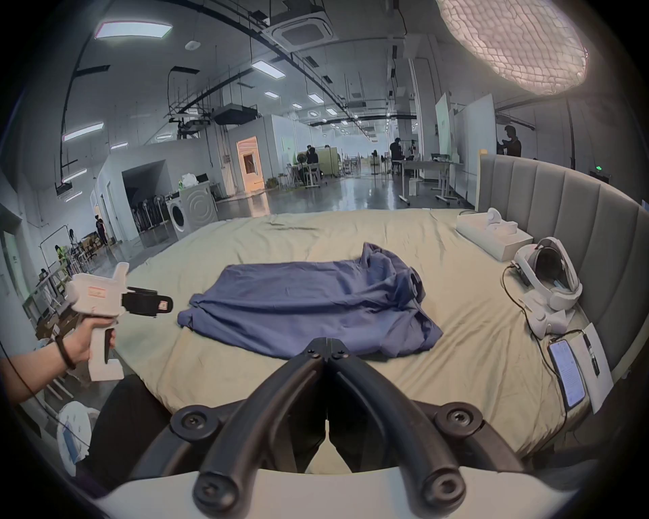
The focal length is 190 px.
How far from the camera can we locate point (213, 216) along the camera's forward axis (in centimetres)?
270.5

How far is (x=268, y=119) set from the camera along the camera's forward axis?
5704 millimetres

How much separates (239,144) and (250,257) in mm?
7892

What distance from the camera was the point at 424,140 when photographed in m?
4.442

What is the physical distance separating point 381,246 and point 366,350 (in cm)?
43.0

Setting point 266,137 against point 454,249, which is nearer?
point 454,249

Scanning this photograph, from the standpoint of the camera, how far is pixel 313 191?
5.079 metres

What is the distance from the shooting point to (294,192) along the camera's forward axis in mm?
5334

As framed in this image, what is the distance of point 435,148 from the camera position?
14.405ft

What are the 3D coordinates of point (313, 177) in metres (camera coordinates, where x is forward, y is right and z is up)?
(5.929, -0.357, 2.675)

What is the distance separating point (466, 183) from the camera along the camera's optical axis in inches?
106.53

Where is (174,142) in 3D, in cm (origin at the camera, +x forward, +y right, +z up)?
(470.1, -542.7, 424.0)

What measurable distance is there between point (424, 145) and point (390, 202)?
3222 mm

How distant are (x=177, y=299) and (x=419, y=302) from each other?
0.689 metres

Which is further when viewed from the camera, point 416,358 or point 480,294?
point 480,294

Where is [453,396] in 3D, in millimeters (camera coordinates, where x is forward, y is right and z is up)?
(199, 195, -207)

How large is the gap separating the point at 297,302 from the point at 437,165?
3462mm

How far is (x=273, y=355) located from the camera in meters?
0.314

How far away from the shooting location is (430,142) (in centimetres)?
438.7

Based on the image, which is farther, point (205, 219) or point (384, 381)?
point (205, 219)

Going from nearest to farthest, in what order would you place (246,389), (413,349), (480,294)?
(246,389) < (413,349) < (480,294)

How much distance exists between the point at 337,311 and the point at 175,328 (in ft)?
1.380

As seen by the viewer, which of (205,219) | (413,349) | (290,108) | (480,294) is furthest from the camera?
(290,108)
